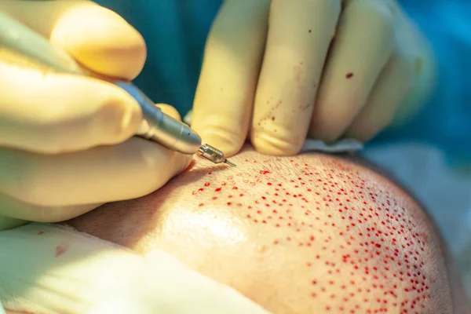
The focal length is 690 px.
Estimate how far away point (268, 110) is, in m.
0.292
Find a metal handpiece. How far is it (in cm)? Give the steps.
Location: (162, 125)
Endpoints: (114, 82), (194, 153)
Size in the image = √((194 - 114)² + (153 - 82)²) = 107 px
Actual size ≈ 3.9 cm
Depth = focal length · actual size / size in the image = 690 · 3.9 / 107 = 25.1 cm
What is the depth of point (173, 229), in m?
0.244
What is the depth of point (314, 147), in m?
0.312
